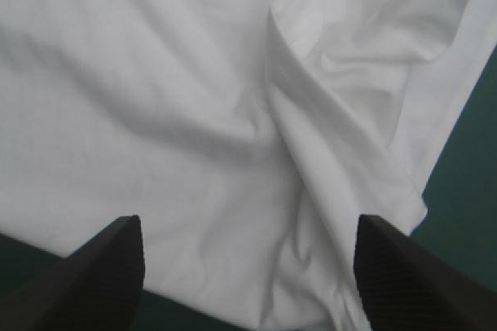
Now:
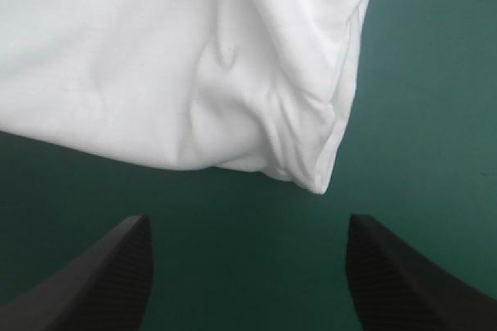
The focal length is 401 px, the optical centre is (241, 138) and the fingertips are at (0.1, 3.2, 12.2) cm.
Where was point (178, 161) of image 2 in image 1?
[260, 327]
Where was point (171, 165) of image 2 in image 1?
[254, 329]
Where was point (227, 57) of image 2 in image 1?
[303, 254]
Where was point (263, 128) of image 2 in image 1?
[329, 316]
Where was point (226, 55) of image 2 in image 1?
[302, 253]
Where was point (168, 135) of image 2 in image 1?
[253, 305]
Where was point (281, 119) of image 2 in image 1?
[344, 311]
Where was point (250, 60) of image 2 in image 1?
[321, 262]
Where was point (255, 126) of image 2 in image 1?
[323, 311]
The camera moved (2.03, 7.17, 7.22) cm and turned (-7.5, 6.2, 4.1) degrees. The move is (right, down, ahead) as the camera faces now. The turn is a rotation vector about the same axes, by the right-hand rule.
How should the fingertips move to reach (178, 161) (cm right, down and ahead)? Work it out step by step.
In image 1: (260, 327)
Lens distortion: small
With the camera's turn undone = (260, 327) rotated by (7.5, -6.2, -4.1) degrees = (228, 266)
Disparity in y = 266 − 161 = 105 px
Pixels from centre = 266 − 138 = 128 px
Depth = (focal length × move down − pixels from centre × move ahead) ÷ disparity = (401 × 7.17 − 128 × 7.22) ÷ 105 = (2875.17 − 924.16) ÷ 105 = 1951.01 ÷ 105 = 18.6 cm
Right of the camera = (x − centre x) × depth ÷ focal length = (178 − 241) × 18.6 ÷ 401 = -2.9 cm
Down from the camera = (y − centre y) × depth ÷ focal length = (161 − 138) × 18.6 ÷ 401 = 1.1 cm
From the fingertips = (right, down, depth) − fingertips = (-2.9, 1.1, 18.6) − (0.1, 3.2, 12.2) = (-3.0, -2.1, 6.4) cm
Between the fingers? no
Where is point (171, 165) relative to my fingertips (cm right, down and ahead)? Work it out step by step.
In image 1: (254, 329)
Lens distortion: small
With the camera's turn undone = (254, 329) rotated by (7.5, -6.2, -4.1) degrees = (222, 268)
Disparity in y = 268 − 165 = 103 px
Pixels from centre = 268 − 138 = 130 px
Depth = (focal length × move down − pixels from centre × move ahead) ÷ disparity = (401 × 7.17 − 130 × 7.22) ÷ 103 = (2875.17 − 938.6) ÷ 103 = 1936.57 ÷ 103 = 18.8 cm
Right of the camera = (x − centre x) × depth ÷ focal length = (171 − 241) × 18.8 ÷ 401 = -3.3 cm
Down from the camera = (y − centre y) × depth ÷ focal length = (165 − 138) × 18.8 ÷ 401 = 1.3 cm
From the fingertips = (right, down, depth) − fingertips = (-3.3, 1.3, 18.8) − (0.1, 3.2, 12.2) = (-3.4, -1.9, 6.6) cm
Between the fingers? no
